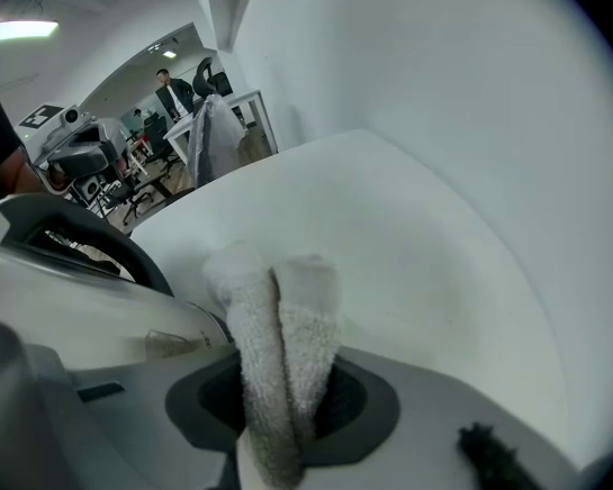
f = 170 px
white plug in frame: False.
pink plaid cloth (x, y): Not in view.
